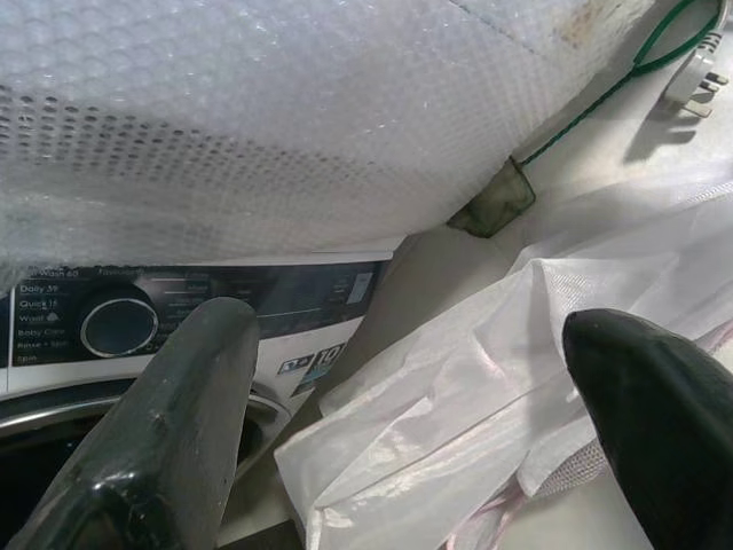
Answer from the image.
How far is the spot at pixel <316, 509> from where the picture was taken? Answer in m. -> 0.568
In three-dimensional space, how far apart are the spot at pixel <316, 509> and the spot at pixel <81, 133>? Answer in m. -> 0.506
Along the viewing direction, how far away is the spot at pixel <643, 241>? Answer in m. -> 0.385
the spot at pixel <538, 384> vs the spot at pixel <316, 62>, which is further away -> spot at pixel <538, 384>
How far is the spot at pixel <332, 144> from where the picture was taken? Answer in m. -> 0.279
What's the z-distance of the spot at pixel <81, 133> from the camera? Answer in m. -> 0.208
